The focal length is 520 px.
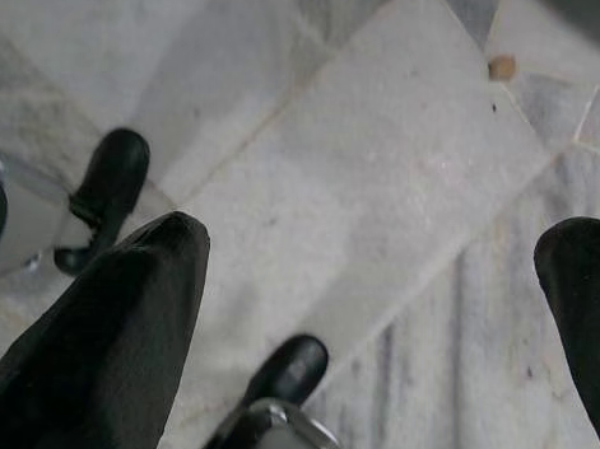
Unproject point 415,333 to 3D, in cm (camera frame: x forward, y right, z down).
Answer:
(64.4, 14.6, 13.7)

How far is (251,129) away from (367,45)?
182 millimetres

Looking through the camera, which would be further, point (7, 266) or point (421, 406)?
point (421, 406)

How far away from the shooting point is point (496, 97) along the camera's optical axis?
63.8 centimetres

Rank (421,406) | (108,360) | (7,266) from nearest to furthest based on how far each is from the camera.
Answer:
(108,360) → (7,266) → (421,406)

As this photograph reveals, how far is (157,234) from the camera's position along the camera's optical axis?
8.9cm

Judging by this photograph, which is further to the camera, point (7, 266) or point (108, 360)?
point (7, 266)

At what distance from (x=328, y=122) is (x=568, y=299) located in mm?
575

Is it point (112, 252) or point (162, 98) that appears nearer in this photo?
point (112, 252)

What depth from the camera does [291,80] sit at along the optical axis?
64.6 centimetres

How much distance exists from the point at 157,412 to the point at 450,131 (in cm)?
61.6

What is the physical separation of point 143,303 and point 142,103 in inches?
24.79

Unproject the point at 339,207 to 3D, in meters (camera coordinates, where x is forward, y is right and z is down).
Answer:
(0.646, 0.050, -0.021)

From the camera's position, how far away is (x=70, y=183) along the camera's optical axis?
657 millimetres

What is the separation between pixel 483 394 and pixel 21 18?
751mm

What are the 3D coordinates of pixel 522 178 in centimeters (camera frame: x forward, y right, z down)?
(64.0, 28.4, -5.8)

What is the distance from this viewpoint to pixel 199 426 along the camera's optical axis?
65.0 cm

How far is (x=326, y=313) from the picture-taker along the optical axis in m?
0.647

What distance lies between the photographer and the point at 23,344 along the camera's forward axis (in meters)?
0.065

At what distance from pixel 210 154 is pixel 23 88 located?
0.823ft

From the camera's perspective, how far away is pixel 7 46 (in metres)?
0.659

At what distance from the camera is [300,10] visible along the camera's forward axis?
645 millimetres

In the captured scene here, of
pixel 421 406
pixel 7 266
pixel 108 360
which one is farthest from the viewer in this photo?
pixel 421 406
